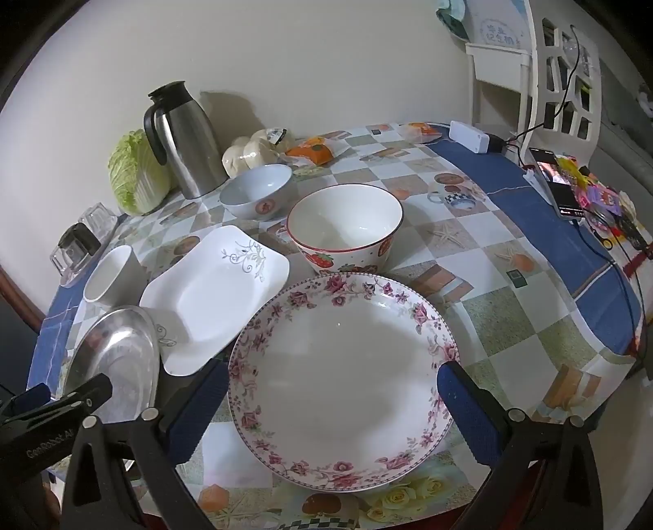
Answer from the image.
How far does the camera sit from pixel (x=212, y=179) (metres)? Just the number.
0.472
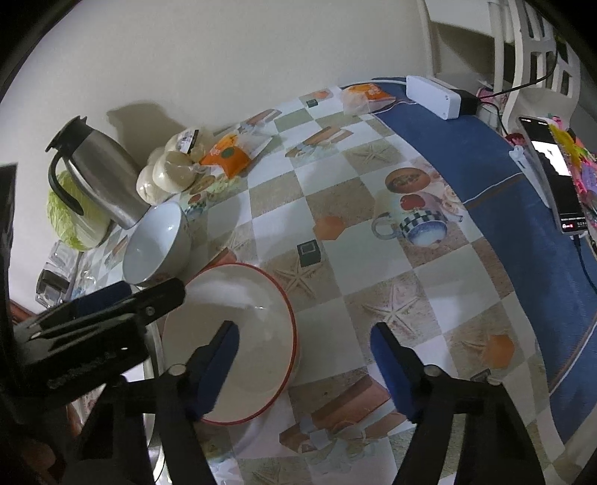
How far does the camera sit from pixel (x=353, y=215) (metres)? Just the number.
0.222
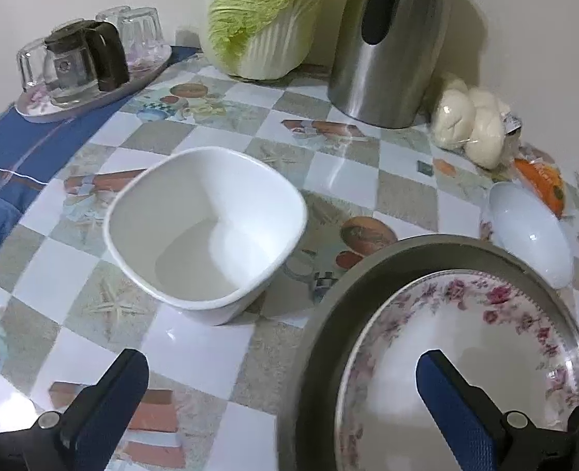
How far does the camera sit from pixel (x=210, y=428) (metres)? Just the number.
0.160
